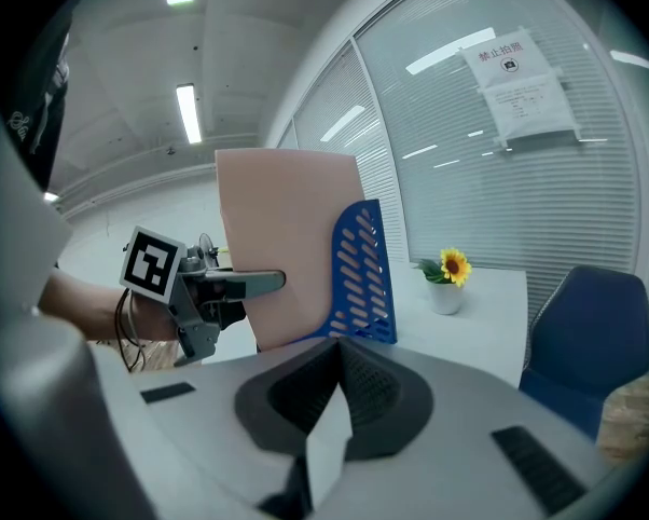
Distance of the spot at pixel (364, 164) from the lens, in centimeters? It's 91.9 centimeters away.
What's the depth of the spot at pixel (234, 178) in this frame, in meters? The depth is 0.189 meters.
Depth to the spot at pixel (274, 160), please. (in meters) Maybe 0.208 meters.
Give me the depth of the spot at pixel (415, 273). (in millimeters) Around 670 millimeters.
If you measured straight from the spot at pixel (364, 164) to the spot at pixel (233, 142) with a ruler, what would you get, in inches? Estimated: 141.6 inches.
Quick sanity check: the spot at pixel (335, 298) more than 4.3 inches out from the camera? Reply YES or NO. YES
